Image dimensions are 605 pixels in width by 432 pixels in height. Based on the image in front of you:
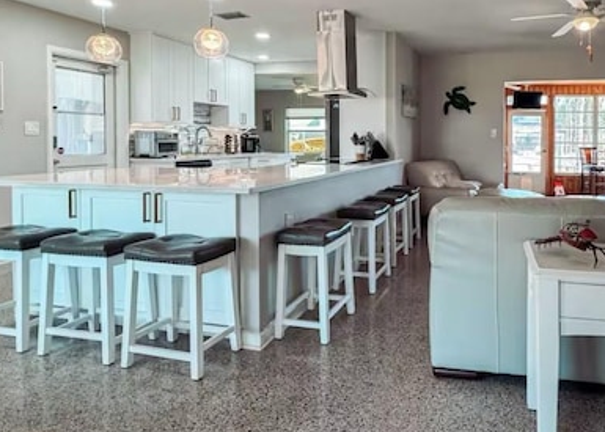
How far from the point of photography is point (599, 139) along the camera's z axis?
11732 millimetres

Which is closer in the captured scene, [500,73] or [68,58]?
[68,58]

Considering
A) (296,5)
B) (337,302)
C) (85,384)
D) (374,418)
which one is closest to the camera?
(374,418)

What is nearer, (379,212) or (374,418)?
(374,418)

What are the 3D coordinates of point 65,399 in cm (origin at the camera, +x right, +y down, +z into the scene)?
(-102, 80, 272)

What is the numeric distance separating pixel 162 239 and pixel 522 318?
1.83m

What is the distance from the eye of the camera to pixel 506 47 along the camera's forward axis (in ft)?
26.5

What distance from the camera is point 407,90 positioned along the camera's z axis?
25.8ft

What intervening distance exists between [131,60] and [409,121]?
359 cm

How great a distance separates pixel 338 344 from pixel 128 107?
5.09 metres

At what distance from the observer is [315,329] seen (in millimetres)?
3596

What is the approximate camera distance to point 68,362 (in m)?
3.18

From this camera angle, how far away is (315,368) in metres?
2.97

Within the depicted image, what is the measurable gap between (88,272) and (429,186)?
4912 mm

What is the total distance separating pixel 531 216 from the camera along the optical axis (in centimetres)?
248

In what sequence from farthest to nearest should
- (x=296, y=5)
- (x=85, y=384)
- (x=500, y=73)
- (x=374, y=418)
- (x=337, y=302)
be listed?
(x=500, y=73), (x=296, y=5), (x=337, y=302), (x=85, y=384), (x=374, y=418)

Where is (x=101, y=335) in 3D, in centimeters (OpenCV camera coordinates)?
(-101, 61, 318)

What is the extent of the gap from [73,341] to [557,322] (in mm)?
2698

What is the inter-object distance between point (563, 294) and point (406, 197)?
13.2 ft

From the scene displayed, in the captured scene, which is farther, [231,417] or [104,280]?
[104,280]

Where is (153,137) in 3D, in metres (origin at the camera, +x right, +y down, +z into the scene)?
(-1.78, -0.95, 7.56)

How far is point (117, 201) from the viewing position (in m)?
3.66

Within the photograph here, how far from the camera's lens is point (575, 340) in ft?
8.08
